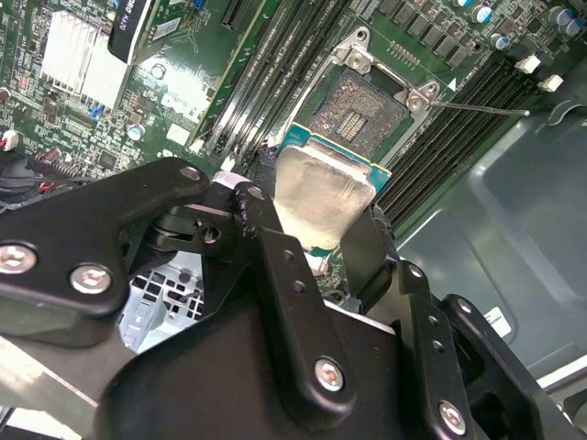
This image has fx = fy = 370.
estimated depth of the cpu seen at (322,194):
5.7 inches
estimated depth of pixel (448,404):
2.7 inches
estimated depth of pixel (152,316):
10.0 inches
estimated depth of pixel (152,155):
10.1 inches
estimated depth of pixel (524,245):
7.7 inches
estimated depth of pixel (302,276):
3.3 inches
